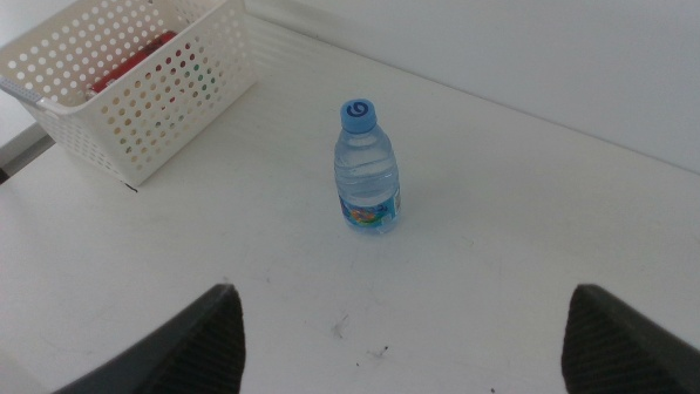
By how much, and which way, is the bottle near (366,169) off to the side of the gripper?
Left by 0.7 inches.
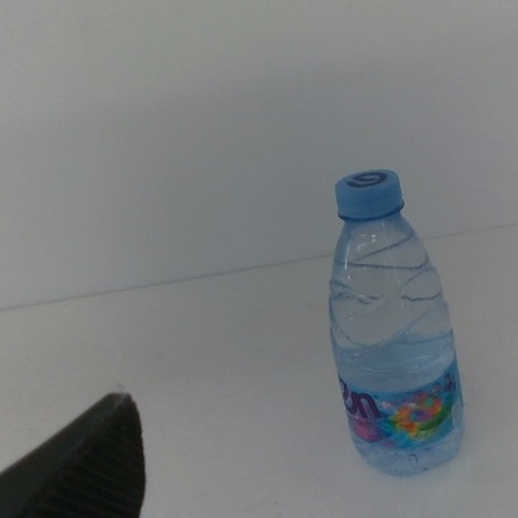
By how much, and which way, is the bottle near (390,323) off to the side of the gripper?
Right by 1.3 inches.
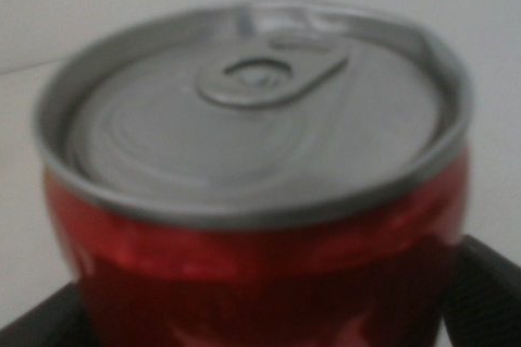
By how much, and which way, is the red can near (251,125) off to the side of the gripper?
Left by 0.8 inches.
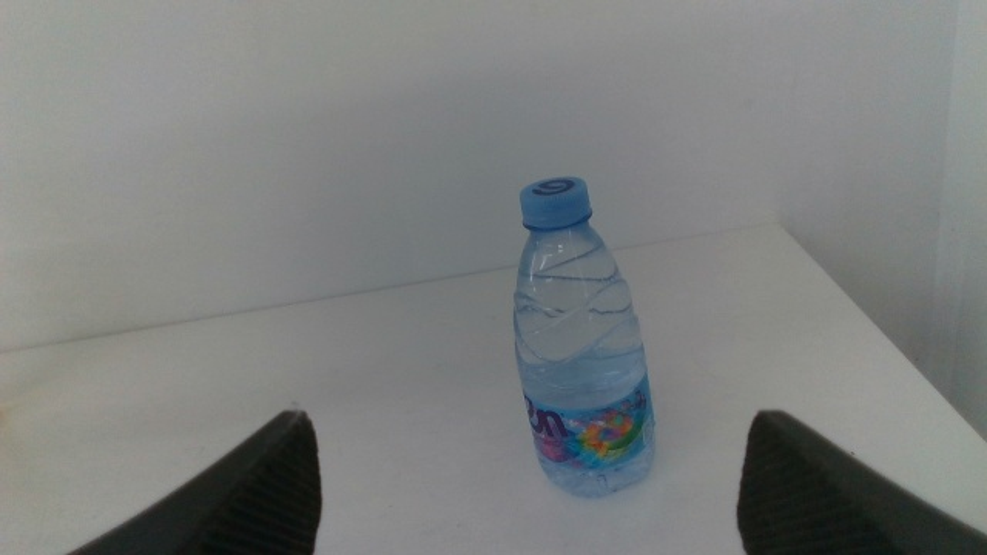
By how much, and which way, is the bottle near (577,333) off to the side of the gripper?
Right by 1.3 inches.
